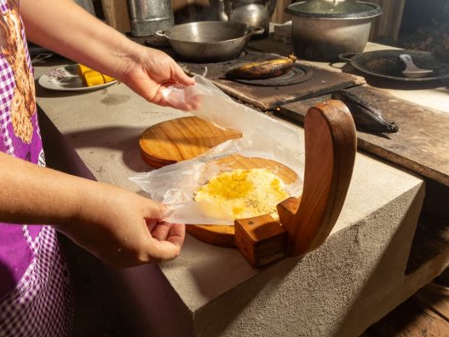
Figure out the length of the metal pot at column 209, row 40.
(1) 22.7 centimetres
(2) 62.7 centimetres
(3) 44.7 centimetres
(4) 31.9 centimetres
(4)
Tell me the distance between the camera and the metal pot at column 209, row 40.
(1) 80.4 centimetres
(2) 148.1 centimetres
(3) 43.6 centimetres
(2)
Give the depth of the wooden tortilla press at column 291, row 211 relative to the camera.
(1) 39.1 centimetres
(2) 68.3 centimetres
(2)
